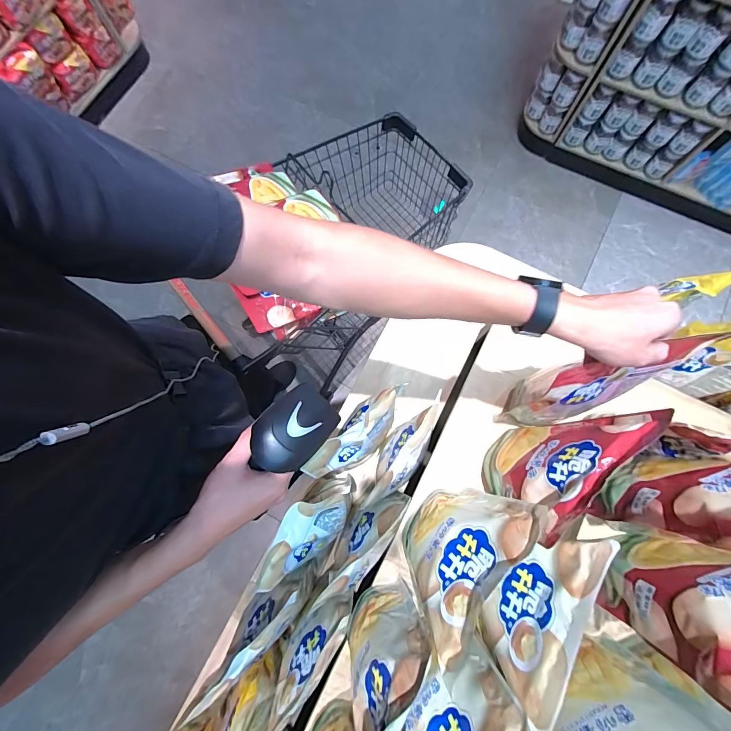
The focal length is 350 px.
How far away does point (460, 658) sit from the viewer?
0.34 metres

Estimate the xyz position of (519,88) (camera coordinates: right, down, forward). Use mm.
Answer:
(844, -1518, 1927)

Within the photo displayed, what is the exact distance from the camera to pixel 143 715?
3.995ft

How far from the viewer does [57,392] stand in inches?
8.23

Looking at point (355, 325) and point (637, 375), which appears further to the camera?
point (355, 325)

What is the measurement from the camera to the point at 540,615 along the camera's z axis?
38.1cm

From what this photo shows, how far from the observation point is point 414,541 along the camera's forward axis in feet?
1.73

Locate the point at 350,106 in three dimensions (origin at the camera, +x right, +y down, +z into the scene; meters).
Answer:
(-0.080, -1.390, 1.891)

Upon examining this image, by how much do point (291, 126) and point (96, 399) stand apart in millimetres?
2197

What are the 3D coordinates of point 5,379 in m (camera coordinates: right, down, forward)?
(-0.183, 0.007, 0.179)

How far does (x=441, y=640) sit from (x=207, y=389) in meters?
0.41

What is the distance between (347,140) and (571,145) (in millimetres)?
1330

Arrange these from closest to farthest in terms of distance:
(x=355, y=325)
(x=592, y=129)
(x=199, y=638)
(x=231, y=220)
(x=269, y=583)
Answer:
1. (x=231, y=220)
2. (x=269, y=583)
3. (x=355, y=325)
4. (x=199, y=638)
5. (x=592, y=129)

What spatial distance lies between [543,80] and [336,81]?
3.324 ft

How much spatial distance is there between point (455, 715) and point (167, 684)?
4.516 feet

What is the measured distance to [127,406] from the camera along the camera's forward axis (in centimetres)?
28.3

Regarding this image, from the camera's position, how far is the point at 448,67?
1819 mm

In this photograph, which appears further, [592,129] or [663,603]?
[592,129]

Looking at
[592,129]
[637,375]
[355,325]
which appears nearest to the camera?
[637,375]

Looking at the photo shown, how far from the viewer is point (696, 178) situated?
1.62 meters

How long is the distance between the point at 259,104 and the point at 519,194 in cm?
148.0

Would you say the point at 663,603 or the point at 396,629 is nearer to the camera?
the point at 663,603

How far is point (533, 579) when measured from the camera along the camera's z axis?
415mm
